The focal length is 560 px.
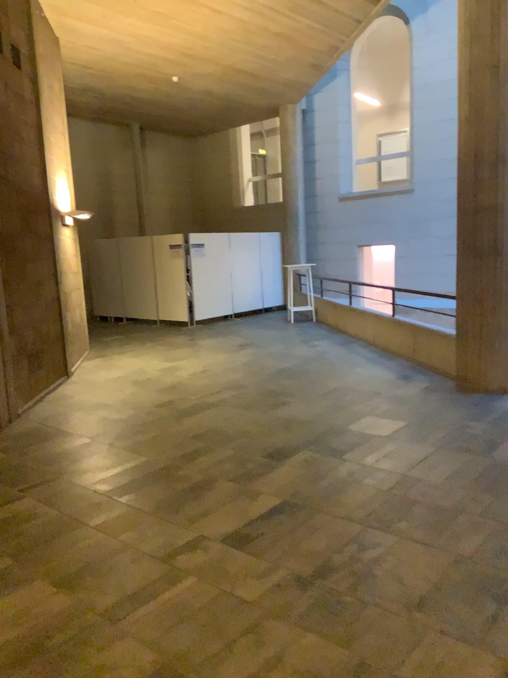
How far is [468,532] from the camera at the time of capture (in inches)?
114

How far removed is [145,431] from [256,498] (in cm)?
161

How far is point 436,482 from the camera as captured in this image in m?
3.51

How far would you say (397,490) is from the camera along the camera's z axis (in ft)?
11.3

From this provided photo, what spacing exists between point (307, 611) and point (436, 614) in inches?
20.8

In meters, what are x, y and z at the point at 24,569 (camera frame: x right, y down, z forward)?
(-1.13, 1.17, 2.75)

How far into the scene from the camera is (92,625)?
2.31m

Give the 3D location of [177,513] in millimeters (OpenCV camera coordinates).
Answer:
(-442, 1065, 3262)

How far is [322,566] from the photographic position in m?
2.65

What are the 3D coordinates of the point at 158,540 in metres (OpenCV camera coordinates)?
(-0.50, 1.11, 2.97)

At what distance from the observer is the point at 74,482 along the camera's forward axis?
12.4ft

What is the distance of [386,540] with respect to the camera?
9.40ft

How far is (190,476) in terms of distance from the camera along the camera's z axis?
3.80 m

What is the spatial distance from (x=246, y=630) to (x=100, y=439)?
8.74 ft

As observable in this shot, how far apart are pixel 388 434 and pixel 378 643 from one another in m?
2.39

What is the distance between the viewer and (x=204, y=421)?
16.2ft

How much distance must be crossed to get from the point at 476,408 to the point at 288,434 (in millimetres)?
1737
